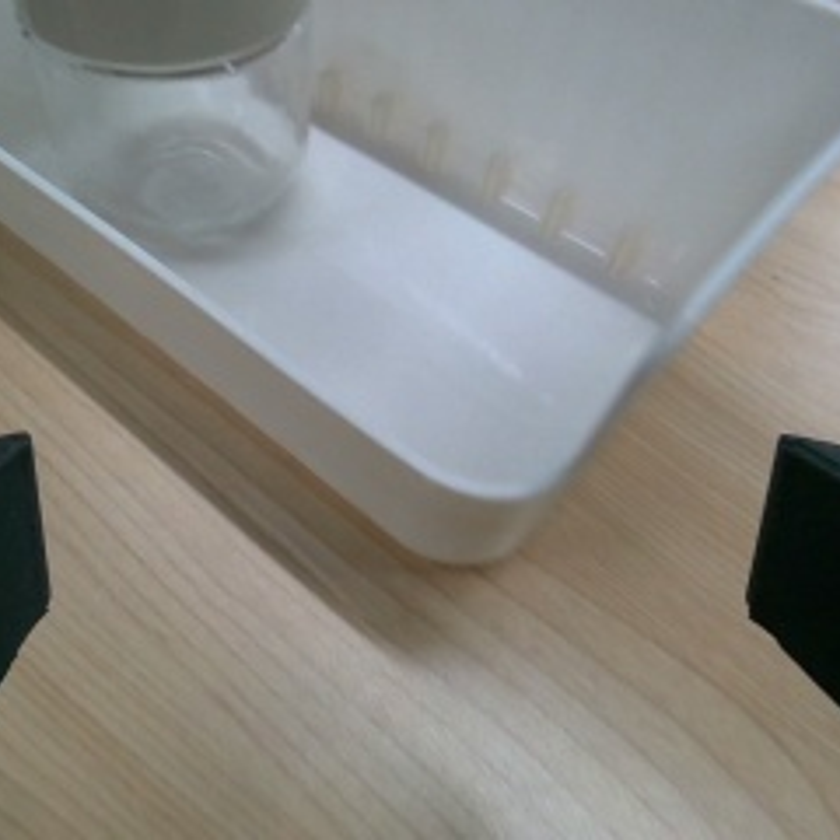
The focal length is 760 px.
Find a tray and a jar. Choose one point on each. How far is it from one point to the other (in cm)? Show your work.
Tray: at (568, 404), depth: about 21.9 cm
Jar: at (166, 124), depth: about 20.0 cm
Difference in the image plane: about 13.4 cm
Depth difference = 21.9 - 20.0 = 1.9 cm
Straight-line distance = sqrt(difference in the image plane^2 + depth difference^2) = sqrt(13.4^2 + 1.9^2) = 13.5 cm
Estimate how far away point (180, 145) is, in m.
0.21
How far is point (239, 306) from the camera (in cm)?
23.6
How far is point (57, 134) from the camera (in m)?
0.22
